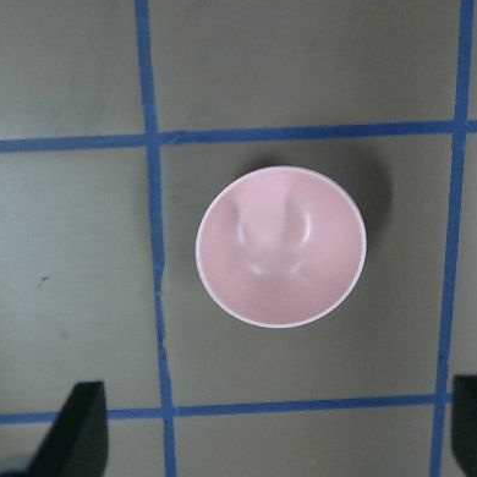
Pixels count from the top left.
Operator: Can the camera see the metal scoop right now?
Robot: no
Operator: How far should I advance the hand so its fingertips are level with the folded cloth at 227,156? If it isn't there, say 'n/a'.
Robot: n/a
